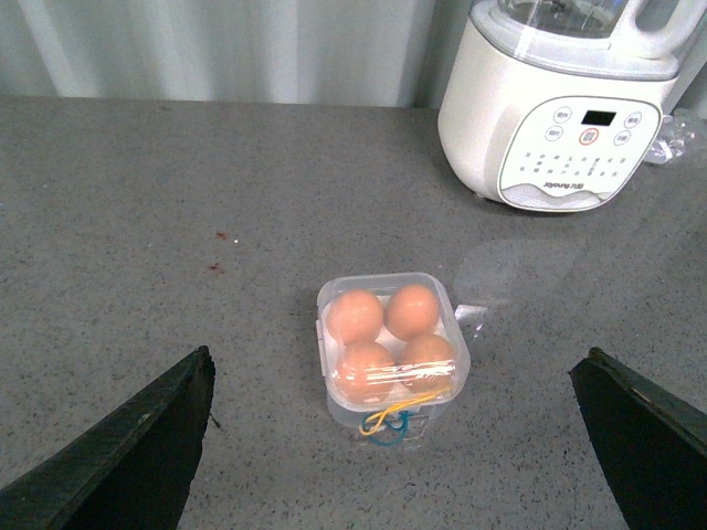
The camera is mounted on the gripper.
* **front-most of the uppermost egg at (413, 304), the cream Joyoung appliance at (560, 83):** uppermost egg
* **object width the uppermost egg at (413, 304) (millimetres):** 43
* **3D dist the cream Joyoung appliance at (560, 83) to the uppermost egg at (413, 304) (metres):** 0.256
